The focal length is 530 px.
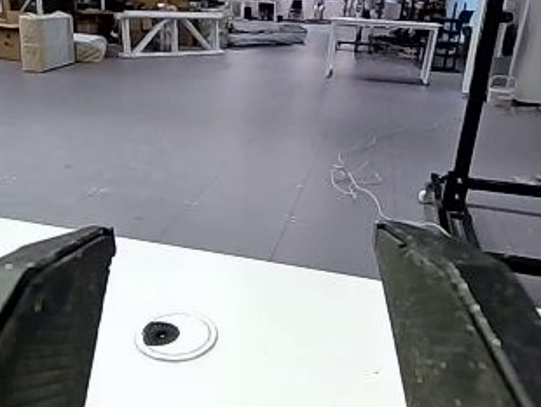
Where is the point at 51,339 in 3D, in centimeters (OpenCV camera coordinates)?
(-3.1, 1.9, 7.2)

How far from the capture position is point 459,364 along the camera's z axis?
6.8 centimetres

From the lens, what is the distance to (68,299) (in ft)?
0.255

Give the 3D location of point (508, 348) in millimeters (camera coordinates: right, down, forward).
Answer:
(27, 17, 63)

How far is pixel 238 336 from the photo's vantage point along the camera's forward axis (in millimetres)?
388

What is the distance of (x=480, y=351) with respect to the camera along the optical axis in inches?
2.52

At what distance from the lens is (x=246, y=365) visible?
0.359m

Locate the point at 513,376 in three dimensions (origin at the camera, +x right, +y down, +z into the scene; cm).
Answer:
(2.6, 1.9, 6.0)

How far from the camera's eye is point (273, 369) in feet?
1.175

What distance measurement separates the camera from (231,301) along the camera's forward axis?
1.406 feet

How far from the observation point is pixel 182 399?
0.324 metres

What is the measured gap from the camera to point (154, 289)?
1.439 feet
